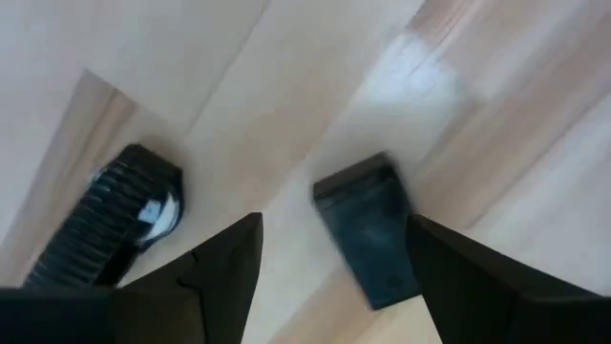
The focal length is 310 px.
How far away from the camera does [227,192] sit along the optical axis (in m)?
0.131

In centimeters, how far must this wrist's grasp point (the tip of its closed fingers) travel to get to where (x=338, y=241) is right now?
1.5

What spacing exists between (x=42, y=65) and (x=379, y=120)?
127 millimetres

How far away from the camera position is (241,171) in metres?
0.128

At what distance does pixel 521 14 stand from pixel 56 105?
0.573 feet

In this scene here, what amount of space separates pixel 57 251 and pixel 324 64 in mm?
111

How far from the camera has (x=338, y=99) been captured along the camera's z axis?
0.388 ft

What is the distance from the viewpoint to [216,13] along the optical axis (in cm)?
10.8

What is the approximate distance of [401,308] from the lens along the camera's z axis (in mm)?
154

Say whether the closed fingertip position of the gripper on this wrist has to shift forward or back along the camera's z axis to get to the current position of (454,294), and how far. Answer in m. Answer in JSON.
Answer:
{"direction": "back", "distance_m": 0.032}

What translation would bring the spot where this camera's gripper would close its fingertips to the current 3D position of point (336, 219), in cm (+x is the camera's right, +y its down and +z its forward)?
(0.1, -0.1, 1.0)

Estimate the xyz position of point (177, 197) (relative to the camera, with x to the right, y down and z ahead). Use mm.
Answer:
(-51, 9, 122)

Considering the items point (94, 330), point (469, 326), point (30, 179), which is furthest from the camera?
point (30, 179)

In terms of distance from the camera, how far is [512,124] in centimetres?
12.2

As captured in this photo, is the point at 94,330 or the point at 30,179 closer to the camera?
the point at 94,330

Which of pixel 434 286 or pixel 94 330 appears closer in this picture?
pixel 94 330

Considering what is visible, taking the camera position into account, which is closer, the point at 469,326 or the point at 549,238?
the point at 469,326

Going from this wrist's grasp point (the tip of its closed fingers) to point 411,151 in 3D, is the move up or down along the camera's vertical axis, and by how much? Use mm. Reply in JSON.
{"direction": "up", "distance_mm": 28}

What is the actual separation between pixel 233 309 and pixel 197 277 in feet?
0.063

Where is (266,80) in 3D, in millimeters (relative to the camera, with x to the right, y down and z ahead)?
(-15, -35, 116)

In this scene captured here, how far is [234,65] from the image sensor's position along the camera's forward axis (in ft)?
0.373

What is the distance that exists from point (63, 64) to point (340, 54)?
4.00 inches

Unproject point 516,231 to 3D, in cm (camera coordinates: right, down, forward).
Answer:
(9.5, 2.6, 13.9)

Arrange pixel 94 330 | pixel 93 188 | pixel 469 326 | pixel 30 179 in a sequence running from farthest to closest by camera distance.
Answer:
pixel 30 179 > pixel 93 188 > pixel 469 326 > pixel 94 330

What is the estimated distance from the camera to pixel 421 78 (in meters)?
0.116

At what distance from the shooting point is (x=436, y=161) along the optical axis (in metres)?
0.127
